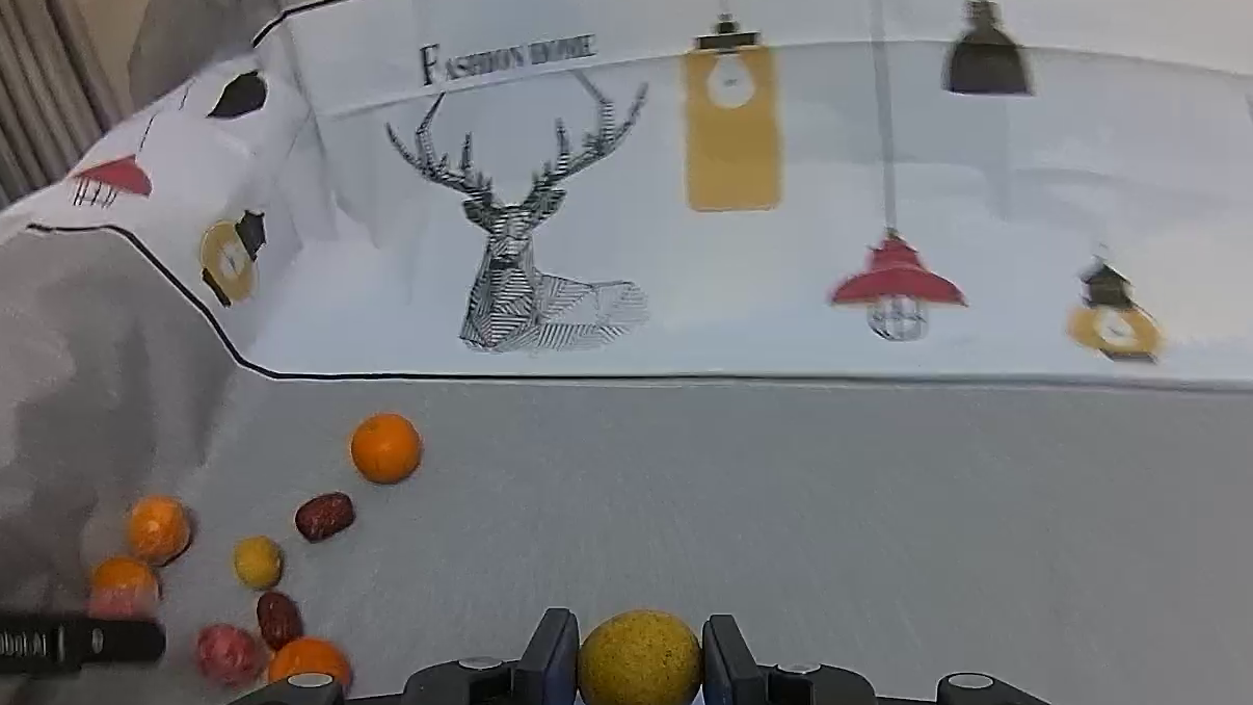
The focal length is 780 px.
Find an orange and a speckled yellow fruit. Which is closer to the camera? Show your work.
Orange: at (385, 449), depth ≈ 40.0 cm
Speckled yellow fruit: at (639, 660), depth ≈ 12.9 cm
Depths: 12.9 < 40.0
Closer: speckled yellow fruit
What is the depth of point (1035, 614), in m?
0.295
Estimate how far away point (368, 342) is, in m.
0.505
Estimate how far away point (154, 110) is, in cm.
49.6
